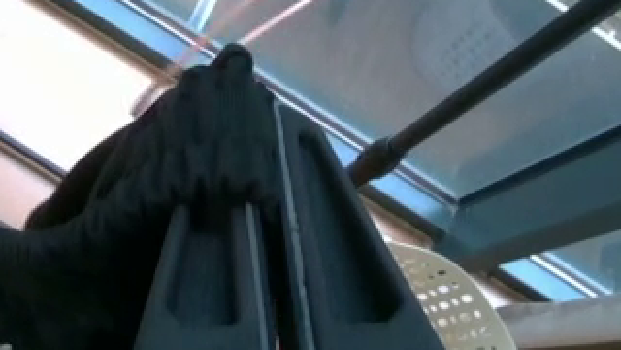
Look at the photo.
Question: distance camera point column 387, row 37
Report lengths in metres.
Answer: About 1.24 m.

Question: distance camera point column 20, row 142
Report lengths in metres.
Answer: About 1.23 m.

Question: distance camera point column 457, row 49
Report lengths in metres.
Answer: About 1.20 m.

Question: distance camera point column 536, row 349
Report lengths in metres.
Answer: About 1.39 m.

